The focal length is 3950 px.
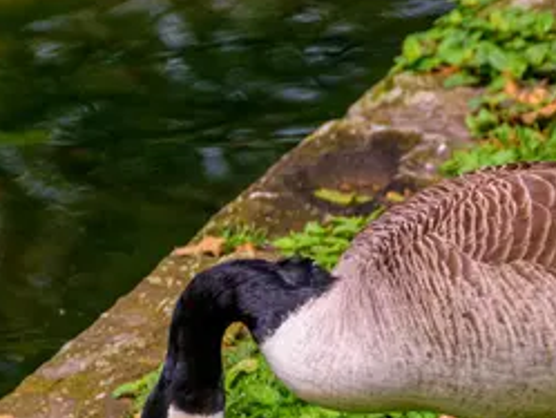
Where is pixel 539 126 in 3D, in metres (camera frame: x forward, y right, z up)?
(19.98, 1.32, 0.42)

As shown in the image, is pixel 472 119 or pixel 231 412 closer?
pixel 231 412

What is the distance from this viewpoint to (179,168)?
78.3ft

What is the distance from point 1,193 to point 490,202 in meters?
11.0

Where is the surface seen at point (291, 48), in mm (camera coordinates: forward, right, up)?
(26444, 90, 1074)

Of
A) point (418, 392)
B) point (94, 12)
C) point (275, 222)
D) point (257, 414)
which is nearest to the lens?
point (418, 392)

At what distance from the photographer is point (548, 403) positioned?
496 inches

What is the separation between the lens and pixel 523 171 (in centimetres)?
1343

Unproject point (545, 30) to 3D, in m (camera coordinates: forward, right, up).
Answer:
(21.29, 1.44, 0.96)

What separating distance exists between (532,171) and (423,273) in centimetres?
117

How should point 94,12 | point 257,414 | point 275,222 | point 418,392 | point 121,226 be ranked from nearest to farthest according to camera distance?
point 418,392 → point 257,414 → point 275,222 → point 121,226 → point 94,12

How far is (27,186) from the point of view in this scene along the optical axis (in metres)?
23.7

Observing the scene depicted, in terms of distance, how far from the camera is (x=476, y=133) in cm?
1977

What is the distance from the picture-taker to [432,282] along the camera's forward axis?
483 inches

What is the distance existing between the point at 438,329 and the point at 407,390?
28 centimetres

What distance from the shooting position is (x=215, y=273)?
12901 mm

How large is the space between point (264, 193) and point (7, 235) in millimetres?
3468

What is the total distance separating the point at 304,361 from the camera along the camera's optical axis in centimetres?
1241

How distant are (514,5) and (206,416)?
9.26 metres

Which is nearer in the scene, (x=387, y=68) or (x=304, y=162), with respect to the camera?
(x=304, y=162)

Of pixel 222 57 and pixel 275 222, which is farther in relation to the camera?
pixel 222 57

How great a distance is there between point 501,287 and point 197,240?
23.1 feet

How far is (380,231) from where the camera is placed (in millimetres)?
13177
